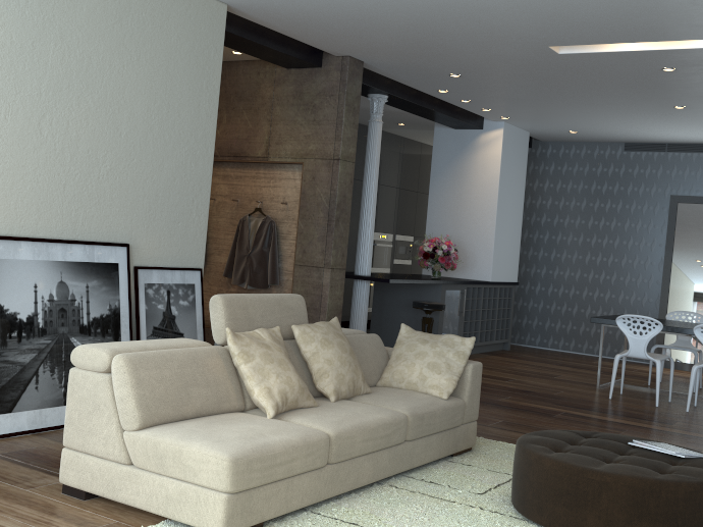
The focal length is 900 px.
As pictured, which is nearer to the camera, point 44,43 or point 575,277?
point 44,43

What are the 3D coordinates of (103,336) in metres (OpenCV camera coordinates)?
(-1.60, 0.47, 5.82)

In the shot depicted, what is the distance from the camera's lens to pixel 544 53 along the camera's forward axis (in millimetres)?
7557

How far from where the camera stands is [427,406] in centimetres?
528

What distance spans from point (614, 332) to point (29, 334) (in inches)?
362

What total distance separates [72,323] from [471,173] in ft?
23.6

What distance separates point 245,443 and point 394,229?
10.3m

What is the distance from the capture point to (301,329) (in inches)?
200

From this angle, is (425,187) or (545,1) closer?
(545,1)

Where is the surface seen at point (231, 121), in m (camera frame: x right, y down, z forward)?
(-1.20, -1.42, 8.97)

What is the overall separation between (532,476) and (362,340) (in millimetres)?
1695

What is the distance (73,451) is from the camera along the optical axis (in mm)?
4162

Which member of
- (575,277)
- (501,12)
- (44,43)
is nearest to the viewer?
(44,43)

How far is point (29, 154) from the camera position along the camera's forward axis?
5.33 m

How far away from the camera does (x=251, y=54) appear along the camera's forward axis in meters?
8.08

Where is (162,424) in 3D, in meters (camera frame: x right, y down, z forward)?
(-0.85, 0.72, 4.08)

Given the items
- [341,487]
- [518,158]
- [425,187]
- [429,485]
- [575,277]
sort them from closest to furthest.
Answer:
[341,487] < [429,485] < [518,158] < [575,277] < [425,187]

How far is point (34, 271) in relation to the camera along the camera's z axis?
17.7 ft

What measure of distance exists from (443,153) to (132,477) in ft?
28.6

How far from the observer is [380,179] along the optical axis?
1355 centimetres

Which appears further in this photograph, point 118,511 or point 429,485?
point 429,485

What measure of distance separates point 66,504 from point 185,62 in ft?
11.3

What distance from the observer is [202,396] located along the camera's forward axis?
4.31 m
